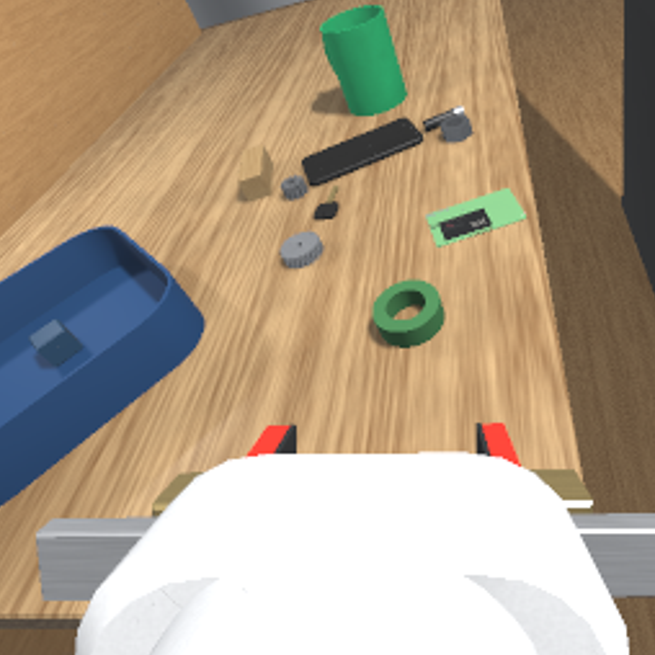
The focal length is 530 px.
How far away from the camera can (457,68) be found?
692 mm

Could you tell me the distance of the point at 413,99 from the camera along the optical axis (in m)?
0.674

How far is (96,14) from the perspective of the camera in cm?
103.4

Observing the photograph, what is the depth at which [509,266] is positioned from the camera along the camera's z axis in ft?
1.343

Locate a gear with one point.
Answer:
(300, 248)

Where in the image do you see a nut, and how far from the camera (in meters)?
(457, 127), 0.552 meters

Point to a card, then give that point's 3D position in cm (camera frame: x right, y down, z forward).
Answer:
[475, 217], at (15.2, -10.6, 46.4)

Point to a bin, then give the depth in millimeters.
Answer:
(6,372), 577 millimeters

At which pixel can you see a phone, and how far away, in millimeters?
[362, 150], 612 millimeters

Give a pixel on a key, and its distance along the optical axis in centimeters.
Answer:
(328,207), 56.4 centimeters
